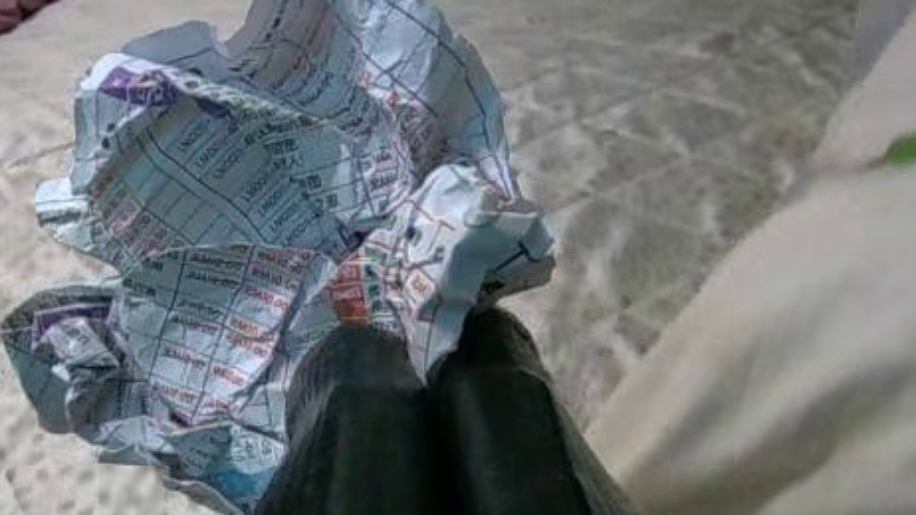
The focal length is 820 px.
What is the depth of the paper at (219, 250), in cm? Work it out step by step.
Physical size ≈ 8.1 cm
Endpoints: (33, 397), (474, 51)
Size in pixels = sqrt((474 - 33)^2 + (397 - 51)^2) = 561 px
Distance = focal length * physical size / size in pixels = 820 * 8.1 / 561 = 11.8 cm
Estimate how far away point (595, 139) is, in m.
0.593
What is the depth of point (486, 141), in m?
0.108
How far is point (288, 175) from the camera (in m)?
0.117
